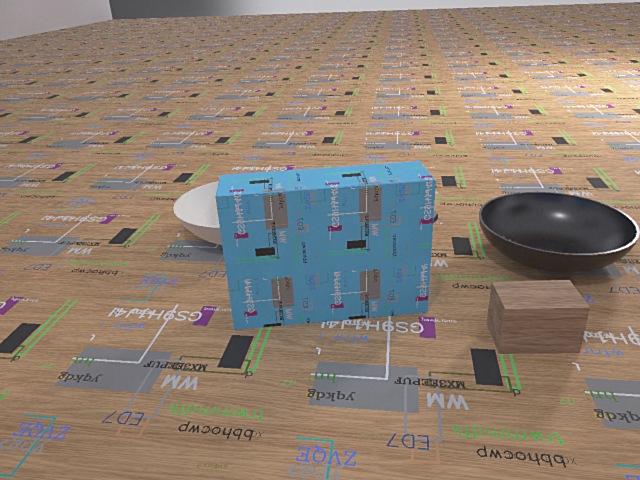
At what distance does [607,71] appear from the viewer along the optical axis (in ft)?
5.976

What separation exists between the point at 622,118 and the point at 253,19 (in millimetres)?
3686

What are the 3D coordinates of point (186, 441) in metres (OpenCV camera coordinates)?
(-0.114, 0.172, 0.453)

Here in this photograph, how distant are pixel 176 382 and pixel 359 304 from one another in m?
0.209

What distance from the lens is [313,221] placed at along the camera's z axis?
540mm

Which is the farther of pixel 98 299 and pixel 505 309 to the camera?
pixel 98 299

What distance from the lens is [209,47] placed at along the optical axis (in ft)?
9.359

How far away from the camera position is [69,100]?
1.752 meters

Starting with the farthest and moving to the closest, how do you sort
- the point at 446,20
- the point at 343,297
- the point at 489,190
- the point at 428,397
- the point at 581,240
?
the point at 446,20, the point at 489,190, the point at 581,240, the point at 343,297, the point at 428,397

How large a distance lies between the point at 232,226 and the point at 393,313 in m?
0.208

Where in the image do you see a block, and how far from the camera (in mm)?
(536,317), 516 mm

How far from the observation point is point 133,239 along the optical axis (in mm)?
806

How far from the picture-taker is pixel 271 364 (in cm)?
53.7

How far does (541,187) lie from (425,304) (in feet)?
1.476

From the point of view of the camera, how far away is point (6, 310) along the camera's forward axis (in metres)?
0.646

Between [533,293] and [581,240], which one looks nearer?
[533,293]

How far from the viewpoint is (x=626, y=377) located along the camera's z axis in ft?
1.642

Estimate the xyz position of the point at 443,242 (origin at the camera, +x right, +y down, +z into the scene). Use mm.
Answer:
(176, 4, 757)

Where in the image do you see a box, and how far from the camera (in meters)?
[327, 243], 0.553 meters
